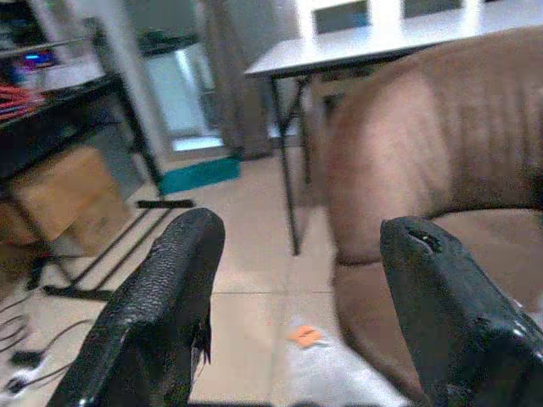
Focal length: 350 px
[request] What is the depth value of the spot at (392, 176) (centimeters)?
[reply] 70 centimeters
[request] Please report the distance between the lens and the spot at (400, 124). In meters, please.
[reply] 0.73 meters
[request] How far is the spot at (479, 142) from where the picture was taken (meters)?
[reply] 0.76 meters
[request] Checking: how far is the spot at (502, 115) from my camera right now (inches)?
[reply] 29 inches
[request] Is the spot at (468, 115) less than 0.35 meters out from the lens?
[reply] no
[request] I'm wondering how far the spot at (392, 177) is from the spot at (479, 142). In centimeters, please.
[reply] 23 centimeters
